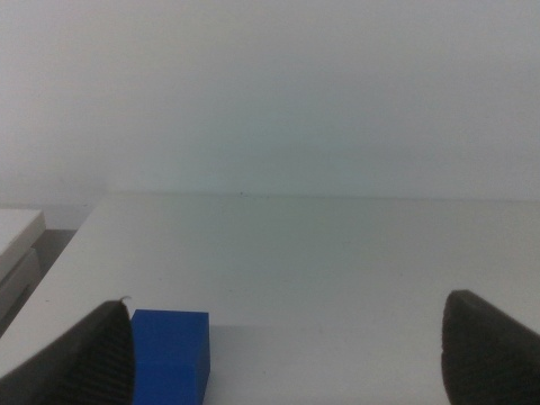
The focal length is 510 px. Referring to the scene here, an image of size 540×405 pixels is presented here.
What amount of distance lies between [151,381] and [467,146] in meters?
0.459

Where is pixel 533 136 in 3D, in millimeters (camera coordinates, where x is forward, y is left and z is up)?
(597, -307, 77)

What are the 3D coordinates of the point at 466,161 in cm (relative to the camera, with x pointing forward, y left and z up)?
(61.2, -23.5, 4.9)

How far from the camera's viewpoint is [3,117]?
1.982ft

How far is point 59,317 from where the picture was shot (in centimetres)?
42.2

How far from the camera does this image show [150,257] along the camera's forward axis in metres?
0.508

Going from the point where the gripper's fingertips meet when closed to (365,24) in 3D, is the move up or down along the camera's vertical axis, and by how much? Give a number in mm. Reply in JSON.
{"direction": "up", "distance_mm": 223}

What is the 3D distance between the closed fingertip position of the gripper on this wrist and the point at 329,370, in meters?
0.274

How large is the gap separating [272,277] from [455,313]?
0.374 meters

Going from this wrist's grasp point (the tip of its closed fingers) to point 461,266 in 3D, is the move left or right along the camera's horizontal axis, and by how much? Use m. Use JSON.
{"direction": "right", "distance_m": 0.184}

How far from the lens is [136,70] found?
0.576 meters

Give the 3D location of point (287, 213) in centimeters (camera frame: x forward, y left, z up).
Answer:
(59.6, -2.0, -1.3)

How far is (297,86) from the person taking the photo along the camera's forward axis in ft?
1.897

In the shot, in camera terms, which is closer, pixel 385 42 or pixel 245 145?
pixel 385 42

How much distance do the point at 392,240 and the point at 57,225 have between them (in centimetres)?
42.3

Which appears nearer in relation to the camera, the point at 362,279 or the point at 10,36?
the point at 362,279

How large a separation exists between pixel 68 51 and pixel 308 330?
0.405m

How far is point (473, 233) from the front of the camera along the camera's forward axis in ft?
1.843

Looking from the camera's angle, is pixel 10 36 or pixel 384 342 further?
pixel 10 36

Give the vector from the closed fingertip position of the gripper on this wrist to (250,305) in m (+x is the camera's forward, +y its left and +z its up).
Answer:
(0.321, 0.021, -0.058)

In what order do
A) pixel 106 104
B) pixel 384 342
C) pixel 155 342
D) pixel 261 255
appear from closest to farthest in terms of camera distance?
1. pixel 155 342
2. pixel 384 342
3. pixel 261 255
4. pixel 106 104

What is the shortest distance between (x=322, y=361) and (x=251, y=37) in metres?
0.352

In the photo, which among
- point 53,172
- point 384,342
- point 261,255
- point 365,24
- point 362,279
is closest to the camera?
point 384,342

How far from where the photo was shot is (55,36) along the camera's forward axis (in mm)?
563

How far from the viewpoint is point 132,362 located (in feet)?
0.387

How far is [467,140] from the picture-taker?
0.601 meters

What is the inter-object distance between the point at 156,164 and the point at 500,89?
0.408 metres
